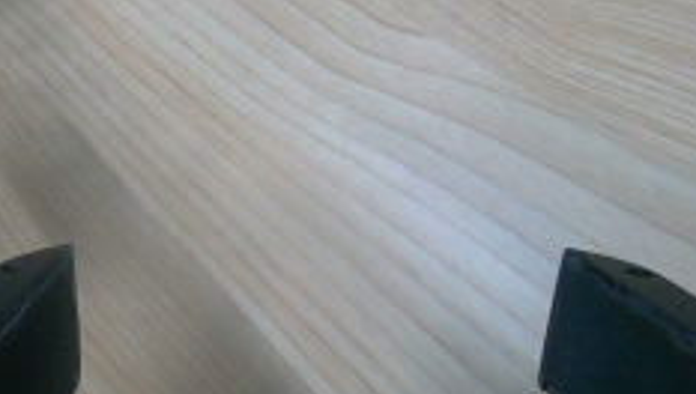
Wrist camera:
Estimate the extra distance from the camera to the spot at [560, 16] compared with the spot at [300, 320].
1.4 in.

Under 2.8 in from the camera, the spot at [231, 102]?
No.

The spot at [294, 88] is it farther from camera than the spot at [572, 285]?
Yes.

How far does the camera sit from the spot at [234, 329]?
5.1 in.

